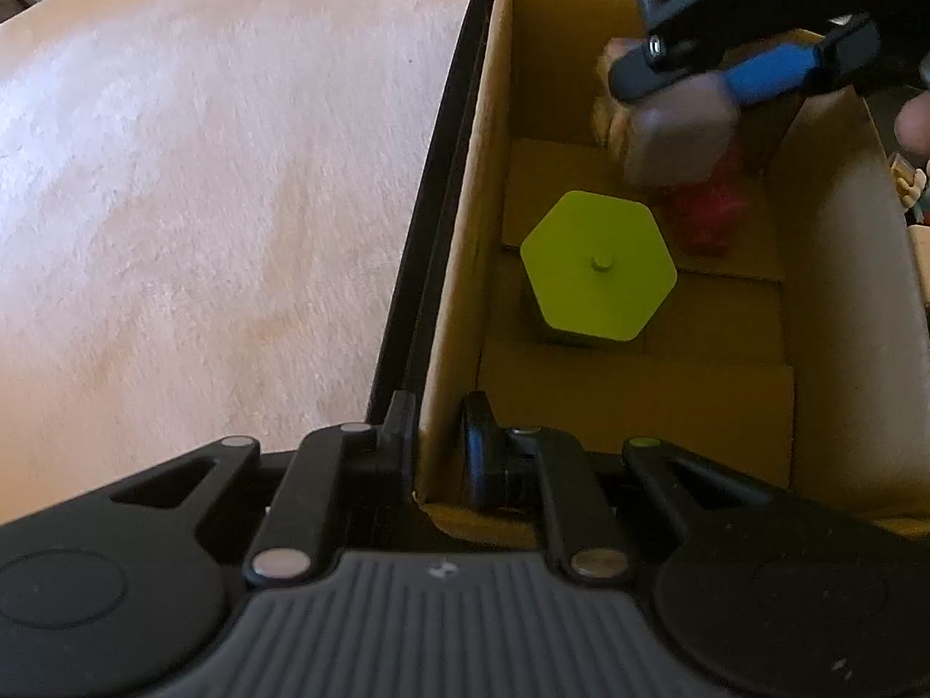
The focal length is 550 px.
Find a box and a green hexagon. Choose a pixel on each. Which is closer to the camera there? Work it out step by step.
Box: at (783, 361), depth ≈ 21.6 cm
Green hexagon: at (601, 269), depth ≈ 19.3 cm
Depths: 19.3 < 21.6
Answer: green hexagon
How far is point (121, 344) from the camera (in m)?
0.262
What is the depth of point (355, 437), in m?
0.100
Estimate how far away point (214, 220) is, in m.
0.295
